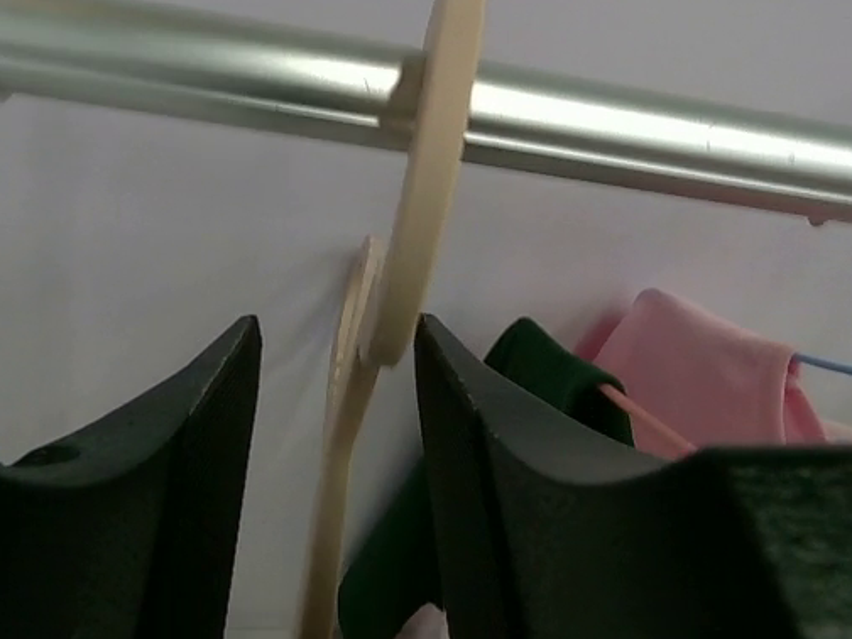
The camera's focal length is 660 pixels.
How far from the camera would you say the rail @ column 220, row 70 is, in centimeters? Round it.

Roughly 12 cm.

Tell me if the rail @ column 220, row 70 is further right than the fingers. Write 1 for yes and 0 for no.

0

